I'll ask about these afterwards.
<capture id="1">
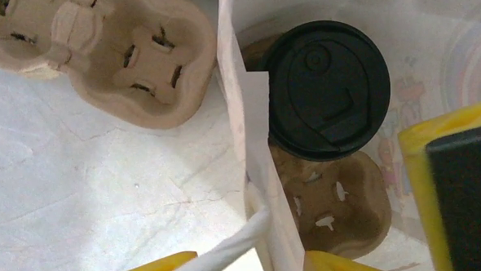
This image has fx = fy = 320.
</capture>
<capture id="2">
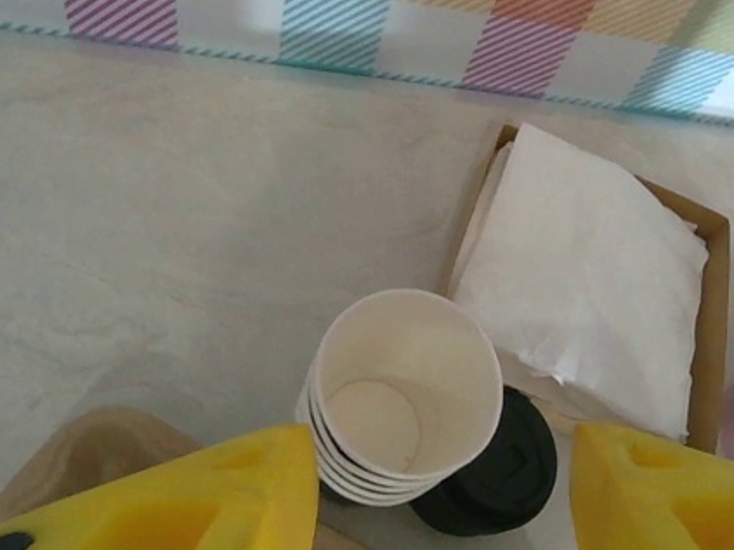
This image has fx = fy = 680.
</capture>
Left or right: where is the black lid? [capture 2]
right
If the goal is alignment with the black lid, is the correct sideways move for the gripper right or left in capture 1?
right
